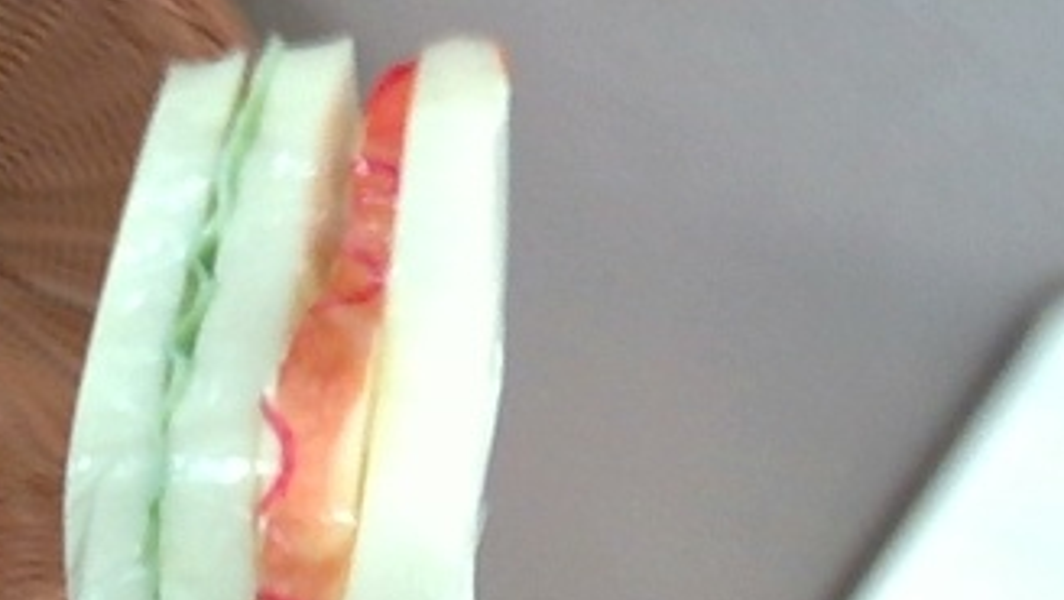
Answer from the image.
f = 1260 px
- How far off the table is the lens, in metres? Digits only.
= 0.433
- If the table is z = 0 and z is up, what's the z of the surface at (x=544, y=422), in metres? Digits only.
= 0.000
